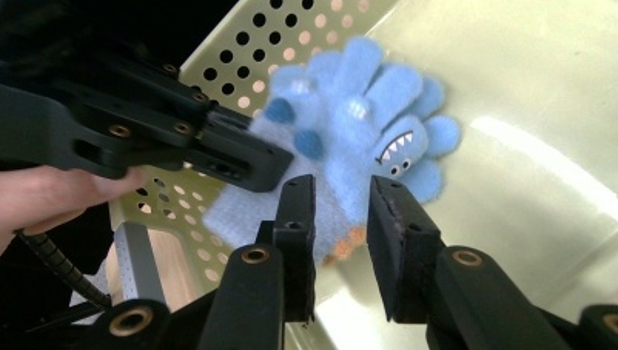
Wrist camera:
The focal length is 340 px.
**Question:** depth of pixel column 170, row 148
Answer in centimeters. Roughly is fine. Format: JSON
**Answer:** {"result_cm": 13}

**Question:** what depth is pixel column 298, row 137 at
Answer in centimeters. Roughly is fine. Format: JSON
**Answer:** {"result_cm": 15}

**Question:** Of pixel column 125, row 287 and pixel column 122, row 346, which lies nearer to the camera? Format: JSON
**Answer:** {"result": "pixel column 122, row 346"}

